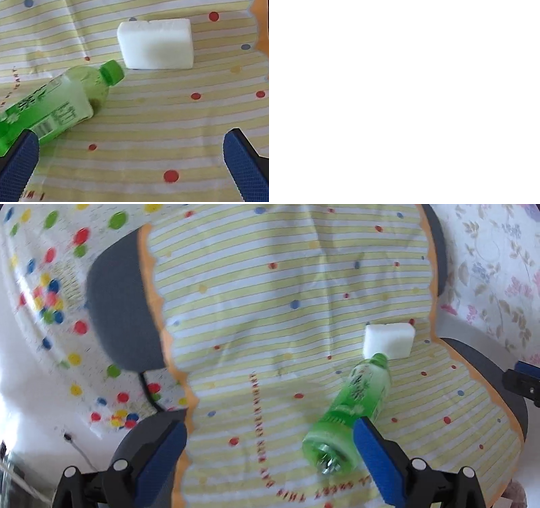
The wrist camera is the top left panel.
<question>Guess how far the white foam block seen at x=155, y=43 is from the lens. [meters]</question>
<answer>It's 0.348 m away.</answer>
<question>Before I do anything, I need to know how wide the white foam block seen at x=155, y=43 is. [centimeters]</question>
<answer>7.4 cm wide.</answer>
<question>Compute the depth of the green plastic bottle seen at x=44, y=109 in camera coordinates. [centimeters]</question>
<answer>Depth: 27.5 cm.</answer>
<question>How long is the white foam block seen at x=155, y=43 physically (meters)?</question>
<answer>I make the white foam block seen at x=155, y=43 about 0.103 m.</answer>
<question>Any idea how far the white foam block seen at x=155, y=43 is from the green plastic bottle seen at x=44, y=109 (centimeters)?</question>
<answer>Approximately 17.0 cm.</answer>
